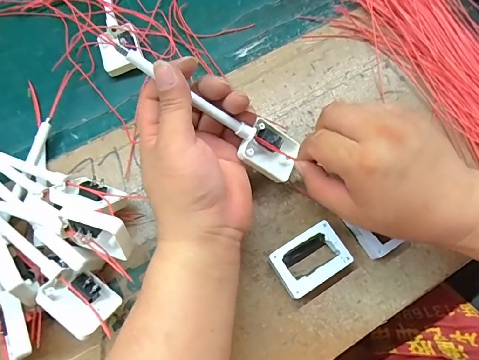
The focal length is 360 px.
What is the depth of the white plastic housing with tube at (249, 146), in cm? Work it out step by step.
Endpoints: (117, 47), (295, 168)
Physical size ≈ 16.4 cm
Apparent size = √((295 - 117)² + (168 - 47)²) = 215 px
Distance = focal length × physical size / apparent size = 360 × 16.4 / 215 = 27.5 cm
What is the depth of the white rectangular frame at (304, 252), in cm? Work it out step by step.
Endpoints: (280, 279), (340, 239)
Physical size ≈ 5.9 cm
Apparent size = √((340 - 280)² + (279 - 239)²) = 72 px
Distance = focal length × physical size / apparent size = 360 × 5.9 / 72 = 29.5 cm
